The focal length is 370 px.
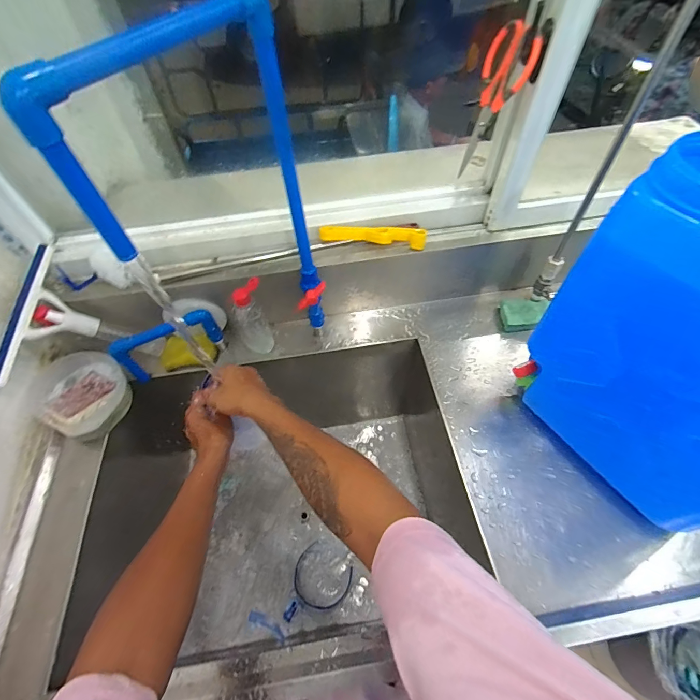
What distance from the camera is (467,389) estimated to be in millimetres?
695

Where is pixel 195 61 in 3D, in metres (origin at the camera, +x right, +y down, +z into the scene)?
(-0.934, -1.746, 2.249)

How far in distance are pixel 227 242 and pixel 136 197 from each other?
11.97 inches

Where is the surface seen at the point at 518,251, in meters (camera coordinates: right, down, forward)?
(0.340, -0.199, 0.749)

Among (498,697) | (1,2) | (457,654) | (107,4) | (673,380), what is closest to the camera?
(498,697)

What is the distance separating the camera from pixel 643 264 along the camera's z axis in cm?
39.3

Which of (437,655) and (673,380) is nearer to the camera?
(437,655)

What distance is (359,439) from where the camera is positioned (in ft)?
3.396

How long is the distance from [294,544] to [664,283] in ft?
2.826

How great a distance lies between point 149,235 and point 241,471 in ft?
2.014

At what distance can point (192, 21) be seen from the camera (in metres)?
0.317

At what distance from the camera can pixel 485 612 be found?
228mm

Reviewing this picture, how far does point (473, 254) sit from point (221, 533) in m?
0.868

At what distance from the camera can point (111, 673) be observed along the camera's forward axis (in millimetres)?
301

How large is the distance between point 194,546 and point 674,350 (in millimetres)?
573

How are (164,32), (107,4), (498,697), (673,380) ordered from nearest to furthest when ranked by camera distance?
(498,697), (164,32), (673,380), (107,4)

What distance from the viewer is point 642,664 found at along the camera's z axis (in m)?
1.090

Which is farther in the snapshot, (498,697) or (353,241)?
(353,241)

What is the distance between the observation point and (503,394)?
2.270ft

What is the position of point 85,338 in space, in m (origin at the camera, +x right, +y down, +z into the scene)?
(-0.478, -0.021, 0.669)

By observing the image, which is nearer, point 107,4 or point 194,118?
point 107,4

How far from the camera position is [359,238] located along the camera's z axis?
2.312 ft

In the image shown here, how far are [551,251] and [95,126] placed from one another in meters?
1.024
